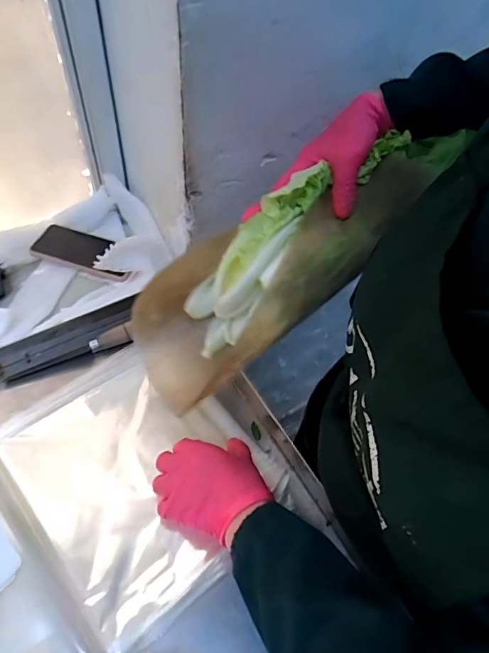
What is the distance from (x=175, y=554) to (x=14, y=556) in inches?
5.96

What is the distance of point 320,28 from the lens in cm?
45.6

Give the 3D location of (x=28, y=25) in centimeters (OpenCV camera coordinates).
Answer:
(-26.8, -37.4, 54.1)

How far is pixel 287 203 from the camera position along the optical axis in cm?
44.7

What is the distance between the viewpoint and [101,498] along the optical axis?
18.75 inches

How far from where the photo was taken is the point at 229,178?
527mm

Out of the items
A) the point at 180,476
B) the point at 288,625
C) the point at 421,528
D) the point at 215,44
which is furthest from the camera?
the point at 180,476

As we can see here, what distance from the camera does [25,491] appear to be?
45.7 centimetres

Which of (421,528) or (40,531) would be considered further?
(40,531)

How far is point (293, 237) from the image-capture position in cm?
42.8

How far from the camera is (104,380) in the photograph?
1.755 ft

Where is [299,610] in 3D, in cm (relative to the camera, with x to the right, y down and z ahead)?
(4.0, 20.6, 31.6)

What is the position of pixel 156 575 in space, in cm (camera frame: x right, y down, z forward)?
(-8.9, 24.9, 43.6)

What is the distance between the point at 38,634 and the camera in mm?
383

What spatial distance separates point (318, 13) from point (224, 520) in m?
0.510

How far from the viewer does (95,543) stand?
1.467ft

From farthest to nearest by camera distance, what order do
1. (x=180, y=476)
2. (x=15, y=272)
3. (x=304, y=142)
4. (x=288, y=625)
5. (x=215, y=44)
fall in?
1. (x=15, y=272)
2. (x=304, y=142)
3. (x=180, y=476)
4. (x=215, y=44)
5. (x=288, y=625)

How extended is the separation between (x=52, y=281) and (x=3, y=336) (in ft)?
0.447

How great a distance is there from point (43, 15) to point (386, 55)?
16.67 inches

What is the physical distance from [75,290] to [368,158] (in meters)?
0.455

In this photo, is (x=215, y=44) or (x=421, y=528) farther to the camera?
(x=215, y=44)

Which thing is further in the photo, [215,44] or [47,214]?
[47,214]

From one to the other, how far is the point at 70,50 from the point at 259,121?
310 millimetres
